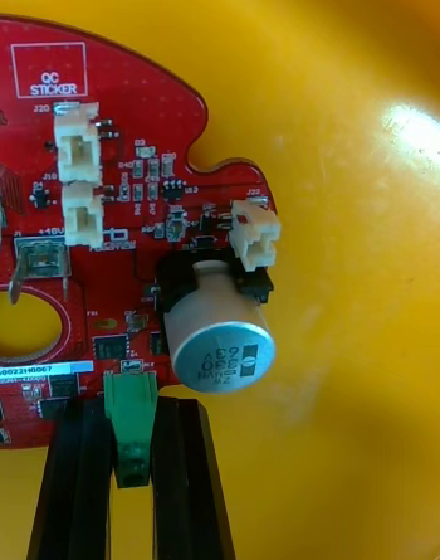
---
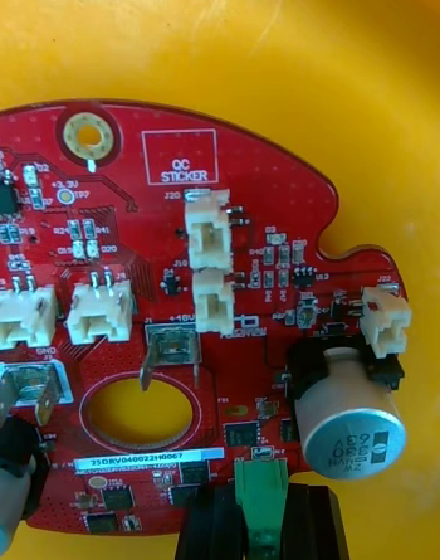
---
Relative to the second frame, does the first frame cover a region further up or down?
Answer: down
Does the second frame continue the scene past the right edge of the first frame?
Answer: no
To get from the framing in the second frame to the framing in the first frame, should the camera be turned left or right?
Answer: right
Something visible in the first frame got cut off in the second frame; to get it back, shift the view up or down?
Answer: down
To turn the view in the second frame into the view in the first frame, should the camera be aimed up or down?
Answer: down
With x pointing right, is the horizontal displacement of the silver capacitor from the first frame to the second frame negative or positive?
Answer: positive
